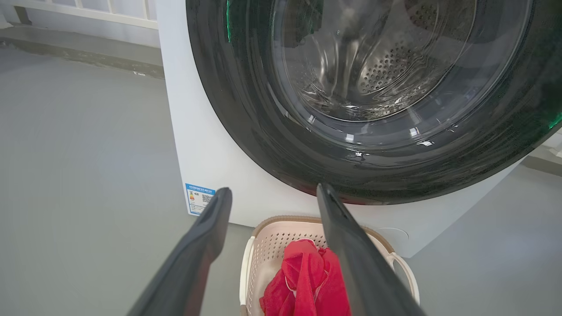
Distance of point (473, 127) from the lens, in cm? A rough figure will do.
28 cm
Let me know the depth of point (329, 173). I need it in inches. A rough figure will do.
14 in
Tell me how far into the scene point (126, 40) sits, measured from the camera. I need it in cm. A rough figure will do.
101 cm
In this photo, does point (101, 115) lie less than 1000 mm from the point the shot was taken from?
yes
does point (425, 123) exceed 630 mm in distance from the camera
no
